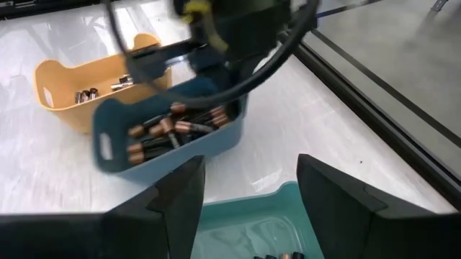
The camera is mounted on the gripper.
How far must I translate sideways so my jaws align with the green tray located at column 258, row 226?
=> 1.8 centimeters right
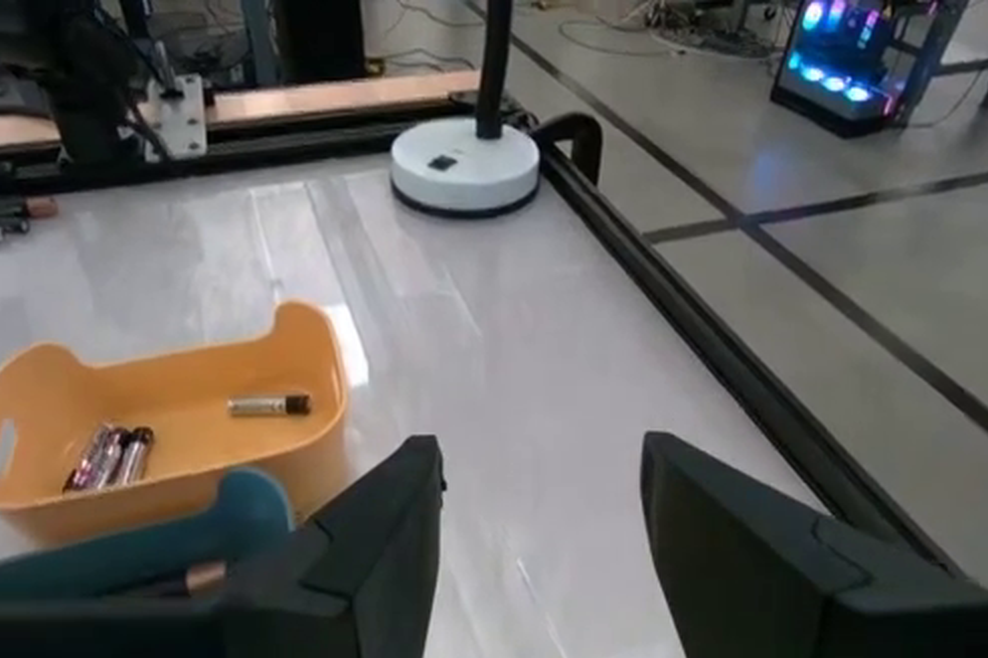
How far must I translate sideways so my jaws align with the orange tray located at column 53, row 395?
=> 22.1 centimeters left
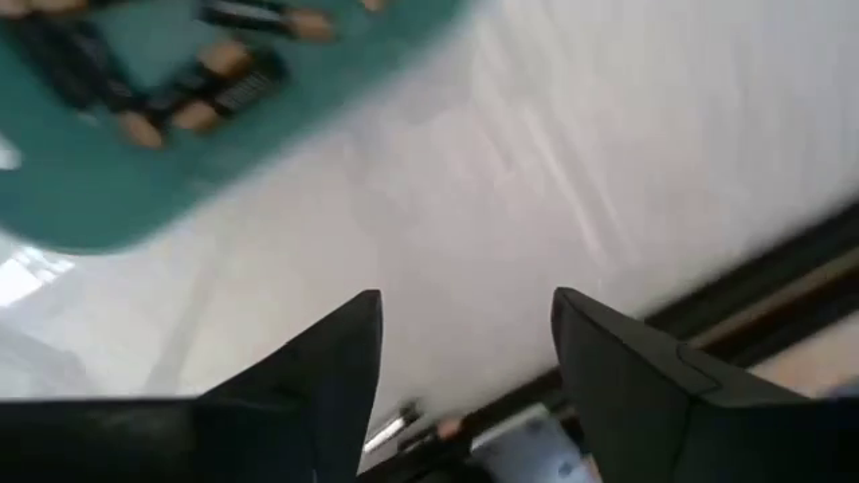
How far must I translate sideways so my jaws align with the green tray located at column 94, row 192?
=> 14.6 centimeters left
